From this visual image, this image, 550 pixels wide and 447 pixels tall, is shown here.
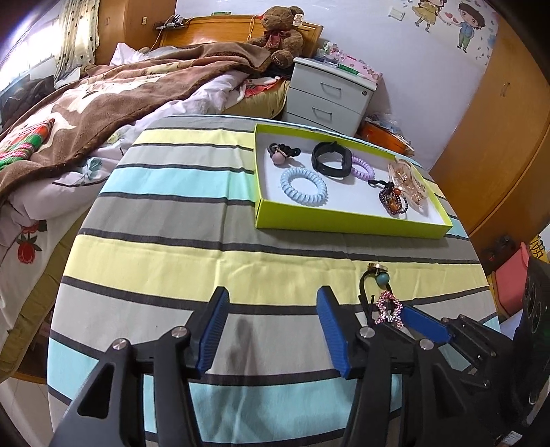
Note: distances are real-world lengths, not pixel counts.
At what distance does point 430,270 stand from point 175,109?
0.613 metres

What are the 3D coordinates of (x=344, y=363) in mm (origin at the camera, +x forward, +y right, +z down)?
(66, 27, 48)

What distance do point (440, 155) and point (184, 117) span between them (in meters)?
1.532

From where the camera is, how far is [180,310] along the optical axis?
134mm

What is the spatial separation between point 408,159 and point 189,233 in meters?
0.483

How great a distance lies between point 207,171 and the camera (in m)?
0.222

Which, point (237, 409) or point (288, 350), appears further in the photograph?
point (288, 350)

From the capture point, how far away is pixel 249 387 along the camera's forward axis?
112 millimetres

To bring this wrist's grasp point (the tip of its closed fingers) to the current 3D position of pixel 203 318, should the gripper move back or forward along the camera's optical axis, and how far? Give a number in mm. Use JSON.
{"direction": "back", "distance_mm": 42}

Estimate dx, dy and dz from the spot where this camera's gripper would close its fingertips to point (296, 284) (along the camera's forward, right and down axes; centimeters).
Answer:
(3.5, 1.9, 0.3)

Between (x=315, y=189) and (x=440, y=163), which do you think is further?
(x=440, y=163)

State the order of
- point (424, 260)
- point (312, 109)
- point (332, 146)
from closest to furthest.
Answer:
point (424, 260), point (332, 146), point (312, 109)

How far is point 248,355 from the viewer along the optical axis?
12.6 cm

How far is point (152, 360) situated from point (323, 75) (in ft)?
3.512

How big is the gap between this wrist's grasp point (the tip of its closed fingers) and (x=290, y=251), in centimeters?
5.8

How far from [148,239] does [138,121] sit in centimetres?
41.1

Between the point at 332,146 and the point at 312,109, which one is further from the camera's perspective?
the point at 312,109

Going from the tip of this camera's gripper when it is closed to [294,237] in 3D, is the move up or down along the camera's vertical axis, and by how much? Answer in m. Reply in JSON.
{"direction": "up", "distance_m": 0.034}

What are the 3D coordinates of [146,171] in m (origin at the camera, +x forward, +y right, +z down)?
(0.208, -0.147, -0.076)

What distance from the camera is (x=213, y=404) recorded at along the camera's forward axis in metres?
0.100

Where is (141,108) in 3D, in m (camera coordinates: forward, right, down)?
(0.403, -0.346, -0.340)

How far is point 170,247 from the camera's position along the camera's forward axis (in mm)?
161

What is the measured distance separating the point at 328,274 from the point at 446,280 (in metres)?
0.183

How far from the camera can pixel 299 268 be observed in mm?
175

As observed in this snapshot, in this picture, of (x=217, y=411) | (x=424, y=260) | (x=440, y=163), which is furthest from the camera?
(x=440, y=163)

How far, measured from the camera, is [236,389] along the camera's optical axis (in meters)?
0.110

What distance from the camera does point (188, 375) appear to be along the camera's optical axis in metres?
0.063
